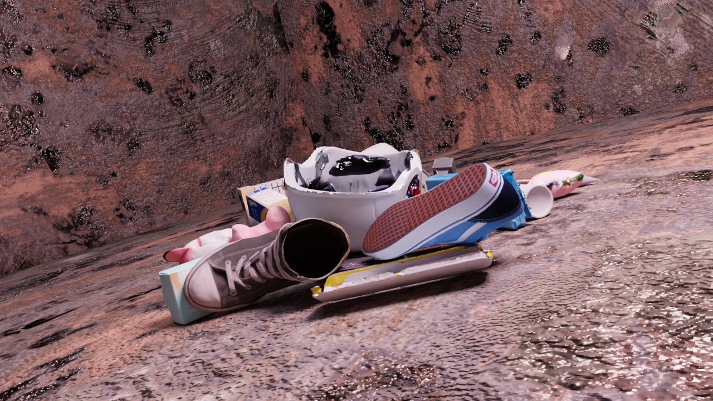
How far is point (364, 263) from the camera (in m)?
0.72
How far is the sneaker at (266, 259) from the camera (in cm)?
66.8
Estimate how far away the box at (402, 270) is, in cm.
61.9
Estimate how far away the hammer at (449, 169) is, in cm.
101.6
